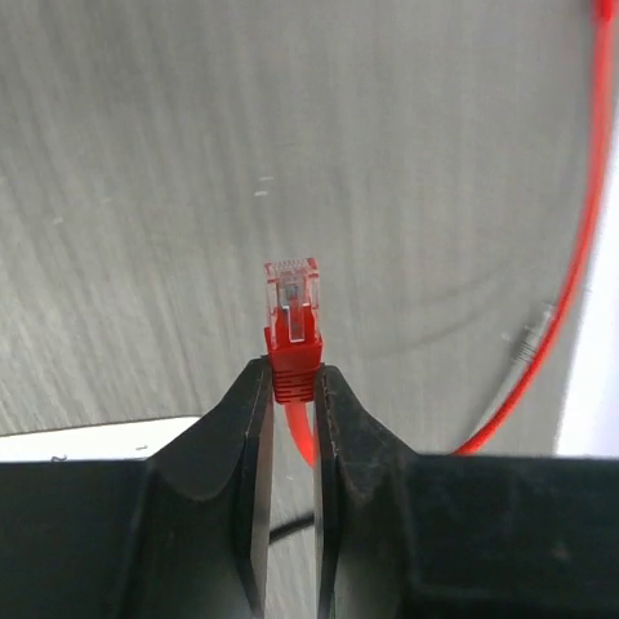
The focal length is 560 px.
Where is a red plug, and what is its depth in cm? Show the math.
Position in the image: (293, 338)
Edges: (269, 364), (321, 361)
Size in pixels = sqrt((321 - 269)**2 + (364 - 361)**2) = 52 px
Real size ~ 1.2 cm
Depth = focal length * real size / size in pixels = 560 * 1.2 / 52 = 12.9 cm
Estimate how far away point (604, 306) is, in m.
0.393
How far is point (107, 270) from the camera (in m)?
0.223
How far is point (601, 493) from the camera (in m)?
0.033
